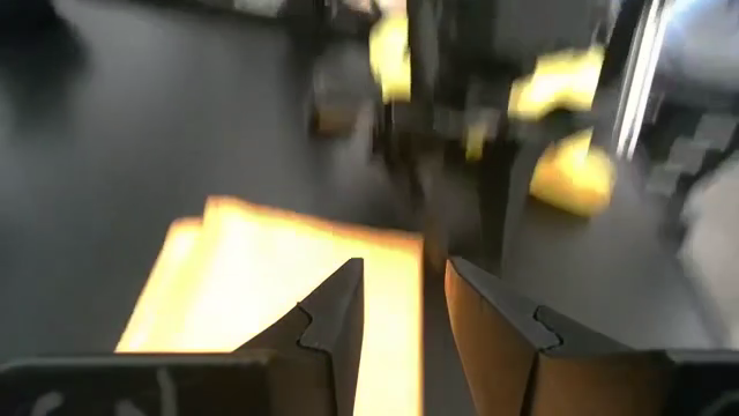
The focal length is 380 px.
How far must I translate sideways so my jaws align with the cloth seen at (x=266, y=277), in cm? A rough figure will do.
8 cm left
Is the cloth seen at (x=266, y=277) still farther away than 8 cm along the line the tool tip is pointing? Reply YES or NO.
YES
How far up or down in the gripper frame must the TCP shift to be aligned with the cloth seen at (x=266, y=277), in cm? A rough figure will do.
6 cm down
